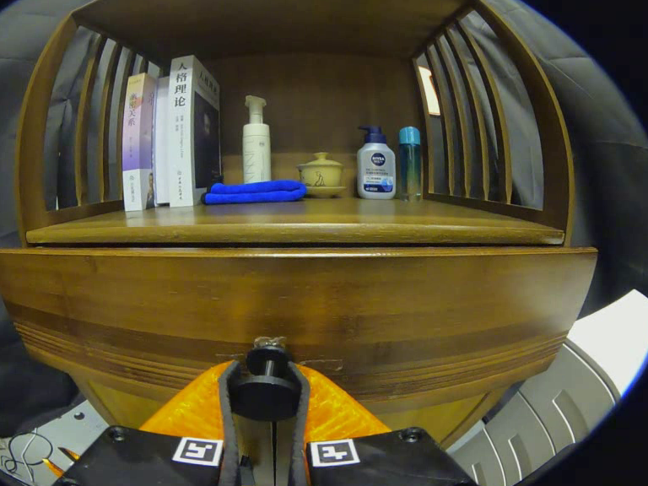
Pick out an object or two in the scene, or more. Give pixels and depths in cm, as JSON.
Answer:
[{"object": "pump bottle", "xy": [375, 164], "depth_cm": 42.2}, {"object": "book", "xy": [192, 131], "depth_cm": 31.9}]

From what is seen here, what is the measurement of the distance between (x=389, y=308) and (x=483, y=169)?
0.299 meters

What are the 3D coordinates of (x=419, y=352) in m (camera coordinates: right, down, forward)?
(0.066, 0.079, 0.161)

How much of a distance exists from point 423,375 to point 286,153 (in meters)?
0.463

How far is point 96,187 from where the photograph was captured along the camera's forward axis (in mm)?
286

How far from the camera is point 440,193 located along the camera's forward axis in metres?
0.470

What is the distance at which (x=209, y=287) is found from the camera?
5.58 inches

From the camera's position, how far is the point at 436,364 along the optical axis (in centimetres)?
16.5

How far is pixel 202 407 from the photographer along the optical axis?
0.270 ft

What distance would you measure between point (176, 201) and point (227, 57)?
15.91 inches

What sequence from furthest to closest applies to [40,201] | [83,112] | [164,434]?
[83,112], [40,201], [164,434]

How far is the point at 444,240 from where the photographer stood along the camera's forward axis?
0.539 ft

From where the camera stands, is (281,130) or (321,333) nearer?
(321,333)

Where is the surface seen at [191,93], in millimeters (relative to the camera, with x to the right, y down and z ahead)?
(-168, -243, 296)

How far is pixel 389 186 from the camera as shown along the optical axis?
0.430 metres

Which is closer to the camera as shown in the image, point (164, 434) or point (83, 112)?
point (164, 434)

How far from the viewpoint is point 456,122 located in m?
0.373

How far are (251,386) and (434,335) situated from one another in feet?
0.385
